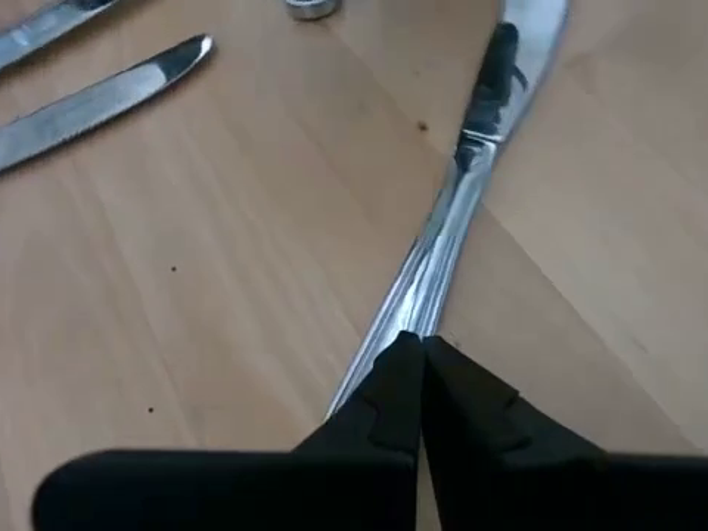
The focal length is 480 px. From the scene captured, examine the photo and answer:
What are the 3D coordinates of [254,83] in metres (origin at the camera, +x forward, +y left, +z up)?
(0.140, 0.029, 0.053)

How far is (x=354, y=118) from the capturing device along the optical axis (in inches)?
5.10

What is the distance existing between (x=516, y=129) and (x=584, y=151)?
0.02 metres

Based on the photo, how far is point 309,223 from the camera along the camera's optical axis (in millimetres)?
120

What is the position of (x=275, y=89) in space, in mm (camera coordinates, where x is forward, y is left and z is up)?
(138, 23, 51)

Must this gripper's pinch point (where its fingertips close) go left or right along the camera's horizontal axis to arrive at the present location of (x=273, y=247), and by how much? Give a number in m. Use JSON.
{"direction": "left", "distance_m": 0.035}

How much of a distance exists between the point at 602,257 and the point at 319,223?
66 mm

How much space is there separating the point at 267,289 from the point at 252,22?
0.09 metres

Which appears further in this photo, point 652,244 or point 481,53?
point 481,53

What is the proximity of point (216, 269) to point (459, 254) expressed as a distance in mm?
60

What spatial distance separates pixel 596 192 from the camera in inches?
4.30

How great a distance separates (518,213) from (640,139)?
0.04m

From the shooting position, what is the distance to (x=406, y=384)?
0.250ft

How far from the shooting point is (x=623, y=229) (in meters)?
0.10

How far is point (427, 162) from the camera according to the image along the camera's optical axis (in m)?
0.12

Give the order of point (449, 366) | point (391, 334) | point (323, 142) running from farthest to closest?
1. point (323, 142)
2. point (391, 334)
3. point (449, 366)

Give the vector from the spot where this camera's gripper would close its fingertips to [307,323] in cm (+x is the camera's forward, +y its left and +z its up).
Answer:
(0.2, 2.6, 0.6)

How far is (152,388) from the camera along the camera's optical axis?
11.1 centimetres

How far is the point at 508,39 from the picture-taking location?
4.98 inches

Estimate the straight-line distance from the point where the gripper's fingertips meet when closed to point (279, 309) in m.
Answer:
0.03

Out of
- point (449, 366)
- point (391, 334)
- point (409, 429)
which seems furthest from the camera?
point (391, 334)

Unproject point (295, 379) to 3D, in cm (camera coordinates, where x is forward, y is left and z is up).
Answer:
(10.6, 1.3, -2.5)

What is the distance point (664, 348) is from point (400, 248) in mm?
60

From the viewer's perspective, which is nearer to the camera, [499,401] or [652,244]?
[499,401]

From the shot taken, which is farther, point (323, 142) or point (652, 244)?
point (323, 142)

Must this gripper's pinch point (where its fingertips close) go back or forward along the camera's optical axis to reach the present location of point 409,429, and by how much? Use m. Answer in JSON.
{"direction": "back", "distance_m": 0.047}

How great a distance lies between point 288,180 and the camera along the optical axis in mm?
126
